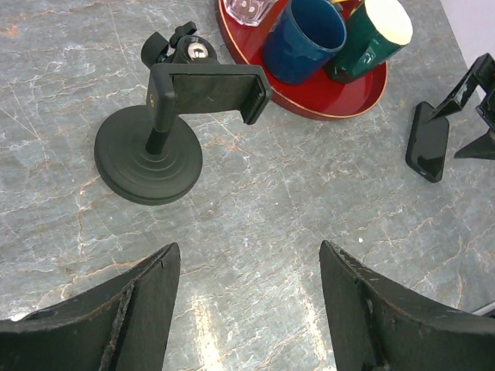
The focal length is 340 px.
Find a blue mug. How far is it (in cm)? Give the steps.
Location: (299, 43)
Endpoints: (278, 15), (325, 62)
Size in pixels = √((325 - 278)² + (62 - 15)²) = 66 px
Physical size ≈ 8.0 cm
Distance = focal length · physical size / size in pixels = 340 · 8.0 / 66 = 41.2 cm
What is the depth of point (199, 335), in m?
0.339
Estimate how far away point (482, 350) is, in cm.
4.7
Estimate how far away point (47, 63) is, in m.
0.346
